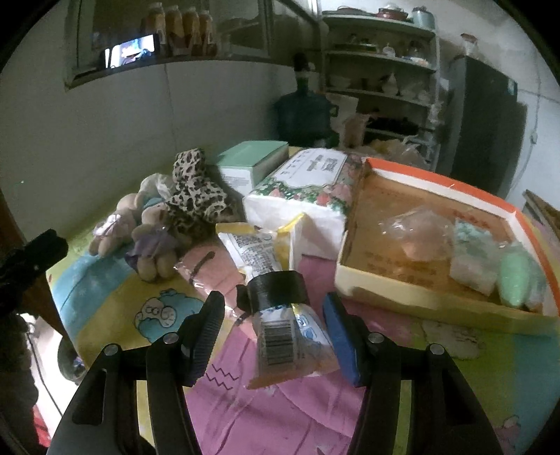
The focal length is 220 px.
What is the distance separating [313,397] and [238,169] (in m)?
0.190

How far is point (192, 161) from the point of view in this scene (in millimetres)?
195

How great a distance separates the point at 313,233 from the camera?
0.166 m

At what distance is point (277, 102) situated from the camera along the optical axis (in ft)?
2.861

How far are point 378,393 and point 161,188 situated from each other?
0.914 ft

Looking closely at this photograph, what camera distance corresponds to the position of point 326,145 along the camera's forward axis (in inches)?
36.63

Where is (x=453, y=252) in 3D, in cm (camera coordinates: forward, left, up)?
(14.5, -16.0, -1.3)

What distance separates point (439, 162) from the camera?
150.5cm

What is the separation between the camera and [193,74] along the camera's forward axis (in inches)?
17.02

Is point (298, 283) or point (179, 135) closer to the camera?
point (298, 283)

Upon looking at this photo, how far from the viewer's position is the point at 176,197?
201 mm

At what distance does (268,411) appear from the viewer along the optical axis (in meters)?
0.094

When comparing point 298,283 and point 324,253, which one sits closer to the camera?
point 298,283

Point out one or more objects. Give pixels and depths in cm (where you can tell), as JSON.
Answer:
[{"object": "clear crinkled plastic bag", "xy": [417, 229]}, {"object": "cartoon-print sheet", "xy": [140, 291], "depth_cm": 16.8}, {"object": "mint-green carton", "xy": [252, 161], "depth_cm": 19.4}]

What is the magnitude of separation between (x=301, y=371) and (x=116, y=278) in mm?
201

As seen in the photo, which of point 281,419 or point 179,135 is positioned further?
point 179,135

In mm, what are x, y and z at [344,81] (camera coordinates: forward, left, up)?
(1403, -583, 1336)

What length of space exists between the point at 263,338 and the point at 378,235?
15.5cm
